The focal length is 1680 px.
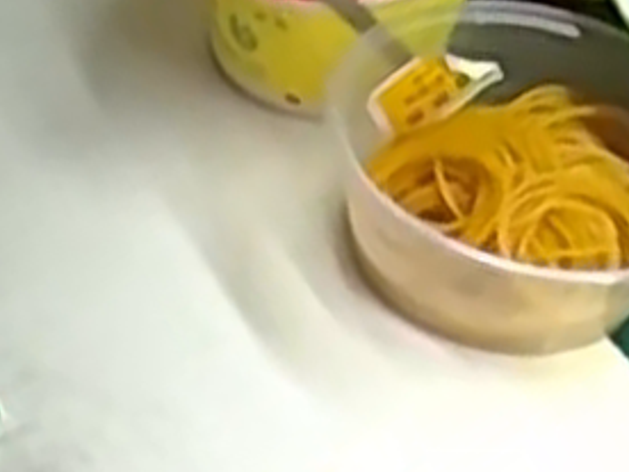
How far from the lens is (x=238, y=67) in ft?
2.21

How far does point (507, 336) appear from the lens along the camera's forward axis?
1.928 feet

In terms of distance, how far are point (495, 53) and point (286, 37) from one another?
80mm

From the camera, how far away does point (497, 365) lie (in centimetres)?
59.4

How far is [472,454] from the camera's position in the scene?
56.1 cm

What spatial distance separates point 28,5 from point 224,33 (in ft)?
0.32

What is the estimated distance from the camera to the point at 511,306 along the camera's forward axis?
0.58 m

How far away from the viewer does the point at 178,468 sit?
53.8cm

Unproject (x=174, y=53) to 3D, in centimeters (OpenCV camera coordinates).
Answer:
(-5.7, -7.5, 68.9)

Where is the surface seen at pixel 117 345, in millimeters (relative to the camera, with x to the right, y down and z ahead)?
(-67, 38, 572)

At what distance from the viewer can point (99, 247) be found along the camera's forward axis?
0.61m

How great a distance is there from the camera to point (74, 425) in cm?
54.2

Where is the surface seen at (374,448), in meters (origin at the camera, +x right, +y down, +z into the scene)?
(0.020, 0.069, 0.556)

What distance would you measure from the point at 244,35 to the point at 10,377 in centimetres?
17.8

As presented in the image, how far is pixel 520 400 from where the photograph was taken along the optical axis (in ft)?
1.92
